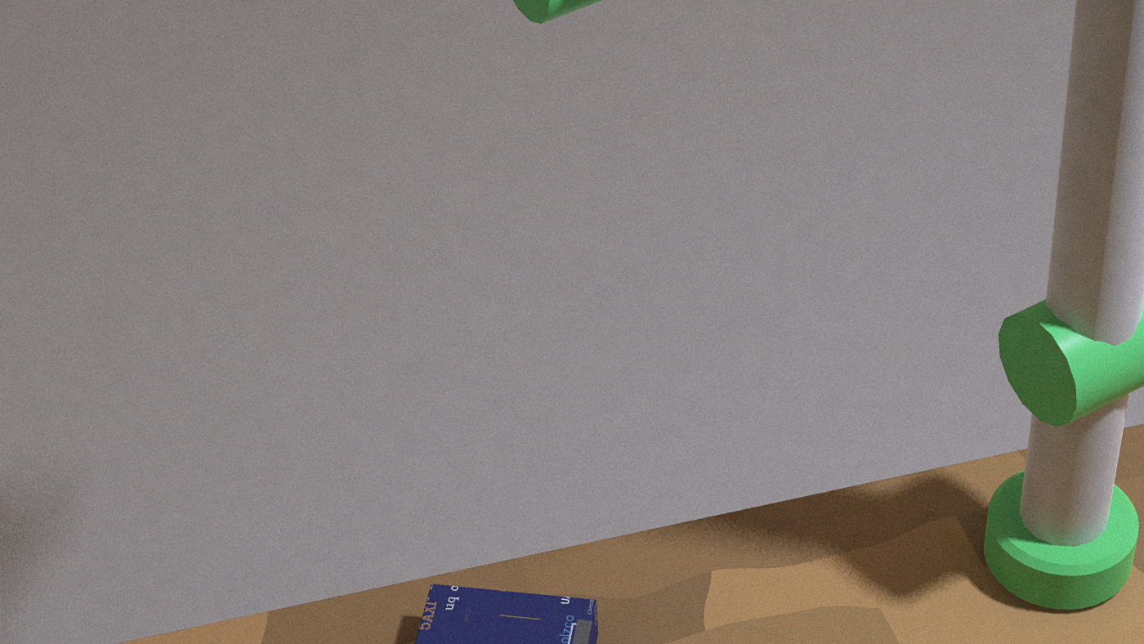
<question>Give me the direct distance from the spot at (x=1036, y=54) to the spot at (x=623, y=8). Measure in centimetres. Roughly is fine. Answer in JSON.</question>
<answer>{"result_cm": 54}</answer>
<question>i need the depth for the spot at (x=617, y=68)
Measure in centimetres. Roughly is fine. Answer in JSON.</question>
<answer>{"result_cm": 293}</answer>
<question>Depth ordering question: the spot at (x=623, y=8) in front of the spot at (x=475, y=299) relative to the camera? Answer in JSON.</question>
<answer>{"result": false}</answer>
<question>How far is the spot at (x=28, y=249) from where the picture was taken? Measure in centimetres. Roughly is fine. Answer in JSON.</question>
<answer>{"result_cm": 273}</answer>
